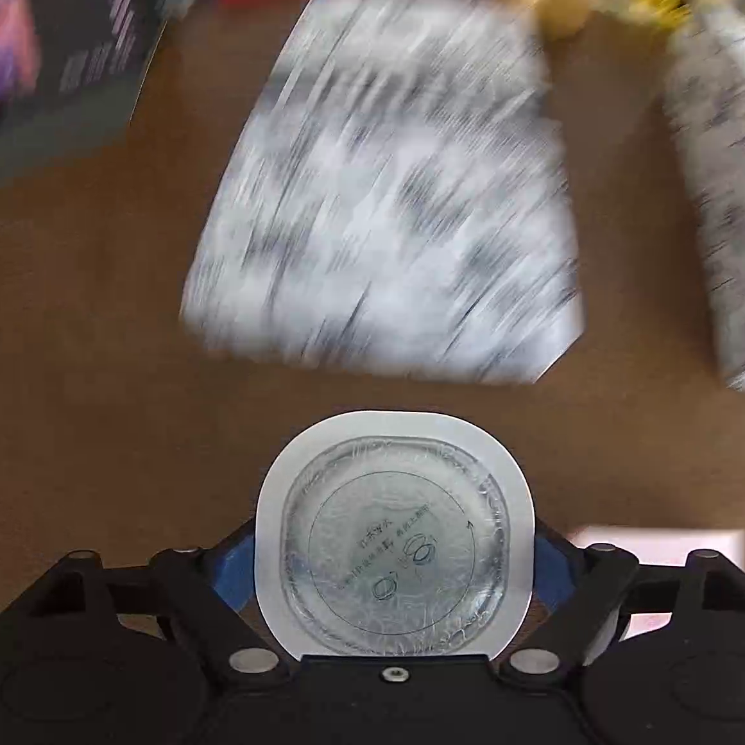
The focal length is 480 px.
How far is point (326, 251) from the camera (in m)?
0.182
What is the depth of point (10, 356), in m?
0.198
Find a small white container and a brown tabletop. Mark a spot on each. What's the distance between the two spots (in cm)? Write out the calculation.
Small white container: at (394, 536), depth ≈ 12.5 cm
Brown tabletop: at (30, 369), depth ≈ 19.7 cm
Gap across the image ≈ 19.7 cm
Depth gap = 19.7 − 12.5 = 7.2 cm
Total distance = √(gap across the image² + depth gap²) = √(19.7² + 7.2²) = 21.0 cm
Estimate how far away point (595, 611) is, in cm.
7.2
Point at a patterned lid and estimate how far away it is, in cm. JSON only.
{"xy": [383, 196], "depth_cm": 19.2}
